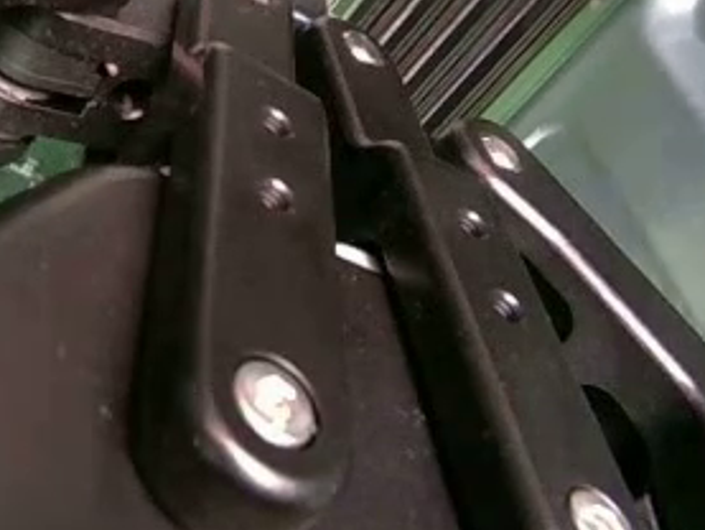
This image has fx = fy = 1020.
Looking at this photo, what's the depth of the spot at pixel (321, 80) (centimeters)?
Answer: 12.6 cm
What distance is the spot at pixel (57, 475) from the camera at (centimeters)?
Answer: 6.4 cm
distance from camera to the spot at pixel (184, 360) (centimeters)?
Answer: 7.0 cm
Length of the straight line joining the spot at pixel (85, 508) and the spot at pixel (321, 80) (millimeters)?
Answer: 74 mm
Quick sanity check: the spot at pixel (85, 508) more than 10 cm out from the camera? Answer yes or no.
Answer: No
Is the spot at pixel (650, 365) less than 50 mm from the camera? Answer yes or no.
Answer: No
